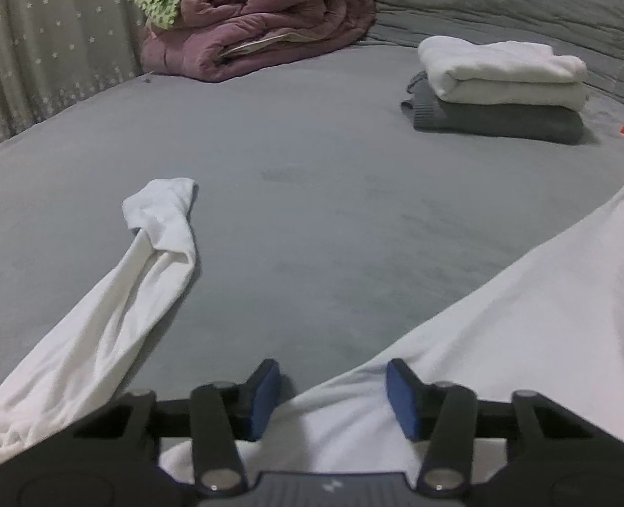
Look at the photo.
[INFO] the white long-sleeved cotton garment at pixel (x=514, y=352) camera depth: 14 cm.
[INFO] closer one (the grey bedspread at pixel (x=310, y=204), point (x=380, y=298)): Point (x=380, y=298).
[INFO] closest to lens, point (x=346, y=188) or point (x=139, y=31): Point (x=346, y=188).
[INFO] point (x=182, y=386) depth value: 16 cm.
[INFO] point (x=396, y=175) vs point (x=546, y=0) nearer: Point (x=396, y=175).
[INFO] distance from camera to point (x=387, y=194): 28 cm.
